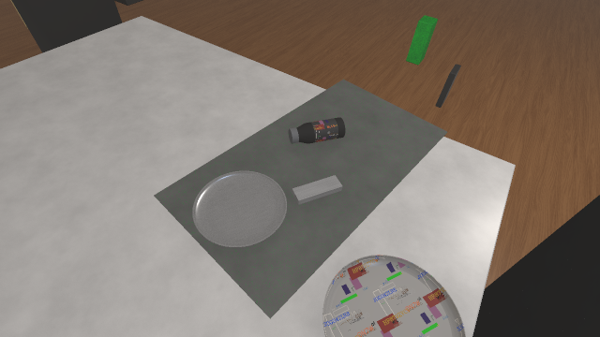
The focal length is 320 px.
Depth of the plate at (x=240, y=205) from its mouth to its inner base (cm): 0.9 cm
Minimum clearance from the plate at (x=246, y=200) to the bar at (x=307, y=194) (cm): 1.6 cm
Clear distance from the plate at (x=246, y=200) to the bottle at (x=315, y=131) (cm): 9.5 cm
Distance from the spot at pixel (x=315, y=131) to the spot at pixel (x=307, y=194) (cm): 14.0 cm
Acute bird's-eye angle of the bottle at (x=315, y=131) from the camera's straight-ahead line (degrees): 70 deg
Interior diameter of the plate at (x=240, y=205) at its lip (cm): 14.8 cm
